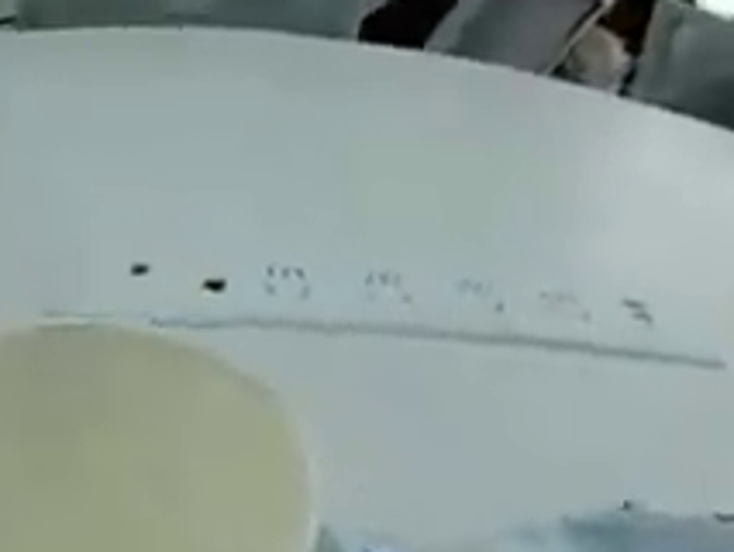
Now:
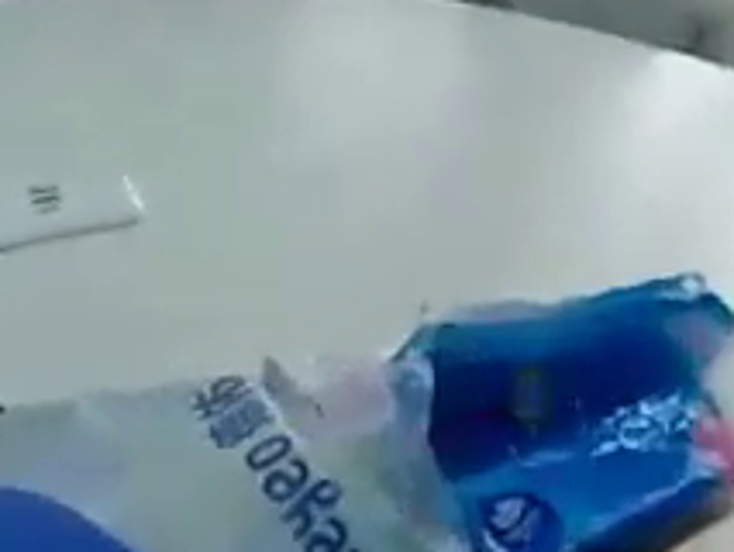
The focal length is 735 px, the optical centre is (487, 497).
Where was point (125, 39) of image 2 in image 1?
[612, 150]
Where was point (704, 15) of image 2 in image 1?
out of view
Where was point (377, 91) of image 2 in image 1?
out of view
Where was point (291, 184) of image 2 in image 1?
out of view
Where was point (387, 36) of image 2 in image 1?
out of view
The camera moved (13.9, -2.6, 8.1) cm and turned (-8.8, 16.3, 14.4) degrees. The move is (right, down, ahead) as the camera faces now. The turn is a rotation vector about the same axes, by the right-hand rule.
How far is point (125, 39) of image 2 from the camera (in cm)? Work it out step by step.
In image 1: (612, 150)
Lens distortion: too large to triangulate
Depth by eye: about 42.3 cm
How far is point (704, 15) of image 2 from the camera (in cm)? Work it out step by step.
In image 1: out of view, so can't triangulate
Depth by eye: about 198.9 cm
